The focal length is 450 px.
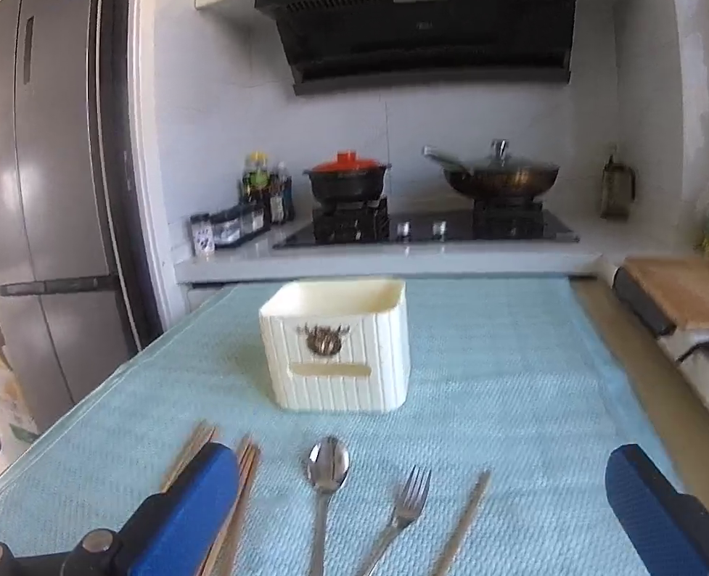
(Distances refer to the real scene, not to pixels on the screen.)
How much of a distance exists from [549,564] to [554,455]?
0.139m

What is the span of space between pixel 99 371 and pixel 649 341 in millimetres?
1435

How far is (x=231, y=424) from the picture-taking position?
20.04 inches

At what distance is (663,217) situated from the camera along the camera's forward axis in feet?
3.029

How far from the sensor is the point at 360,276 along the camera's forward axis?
1.002 meters

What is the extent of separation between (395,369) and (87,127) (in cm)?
104.6

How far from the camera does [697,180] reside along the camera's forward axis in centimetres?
78.7

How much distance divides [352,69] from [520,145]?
595mm

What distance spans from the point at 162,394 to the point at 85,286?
763 millimetres

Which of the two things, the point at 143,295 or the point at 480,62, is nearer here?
the point at 143,295

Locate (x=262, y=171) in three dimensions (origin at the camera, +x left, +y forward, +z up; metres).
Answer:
(0.313, 1.431, 0.385)

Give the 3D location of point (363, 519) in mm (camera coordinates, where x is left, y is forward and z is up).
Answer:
(-3, 347, -198)

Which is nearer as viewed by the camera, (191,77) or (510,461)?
(510,461)

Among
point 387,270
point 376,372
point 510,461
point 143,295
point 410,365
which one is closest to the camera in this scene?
point 510,461

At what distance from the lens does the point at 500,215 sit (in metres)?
1.086

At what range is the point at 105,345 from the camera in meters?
1.176

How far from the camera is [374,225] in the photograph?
119.2 cm

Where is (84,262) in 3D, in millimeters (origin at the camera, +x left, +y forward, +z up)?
(779, 1108, 81)

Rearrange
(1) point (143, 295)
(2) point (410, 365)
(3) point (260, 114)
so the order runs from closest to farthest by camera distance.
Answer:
(2) point (410, 365)
(1) point (143, 295)
(3) point (260, 114)

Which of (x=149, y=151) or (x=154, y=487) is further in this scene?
(x=149, y=151)

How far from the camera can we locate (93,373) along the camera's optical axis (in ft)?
4.058

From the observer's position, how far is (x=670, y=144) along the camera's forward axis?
847mm

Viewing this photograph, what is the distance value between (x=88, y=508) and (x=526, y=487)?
0.445 meters
